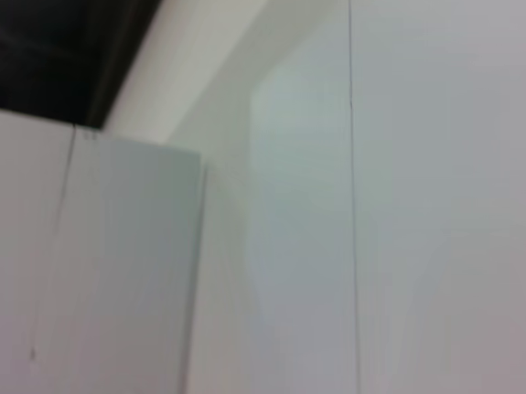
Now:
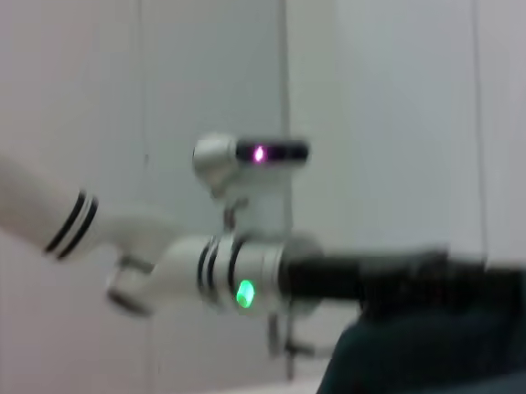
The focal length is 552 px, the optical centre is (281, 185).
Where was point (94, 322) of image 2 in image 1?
out of view
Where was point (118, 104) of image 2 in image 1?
[12, 323]
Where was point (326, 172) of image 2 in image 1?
out of view
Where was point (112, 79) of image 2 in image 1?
[12, 296]
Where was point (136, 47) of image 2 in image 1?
[47, 267]
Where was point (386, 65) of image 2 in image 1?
[284, 326]
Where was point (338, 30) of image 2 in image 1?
[246, 282]
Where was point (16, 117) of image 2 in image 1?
out of view
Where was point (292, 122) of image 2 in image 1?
[192, 360]
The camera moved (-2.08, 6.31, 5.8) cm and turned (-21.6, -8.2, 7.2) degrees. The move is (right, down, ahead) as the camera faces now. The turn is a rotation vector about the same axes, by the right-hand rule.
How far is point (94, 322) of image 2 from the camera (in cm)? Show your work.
In image 1: out of view, so can't triangulate
Depth ≈ 136.7 cm
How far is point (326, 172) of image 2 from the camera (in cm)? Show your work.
In image 1: out of view, so can't triangulate
Depth ≈ 118.8 cm
